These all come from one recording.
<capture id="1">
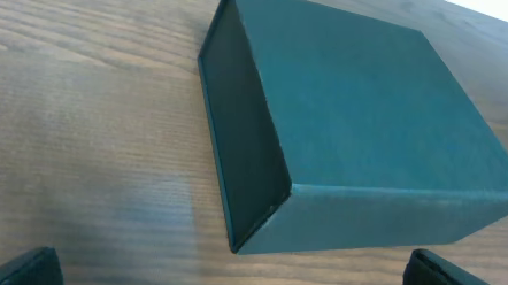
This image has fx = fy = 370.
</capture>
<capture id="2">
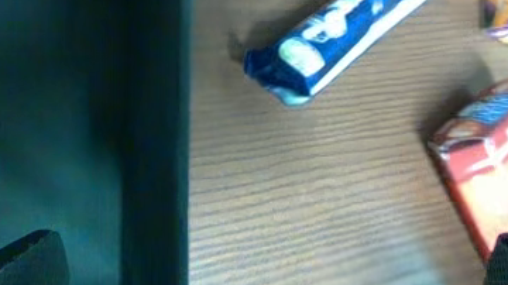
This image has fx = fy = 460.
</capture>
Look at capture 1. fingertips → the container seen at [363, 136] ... 15.5 cm.
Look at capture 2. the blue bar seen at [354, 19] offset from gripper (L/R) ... 3.9 cm right.
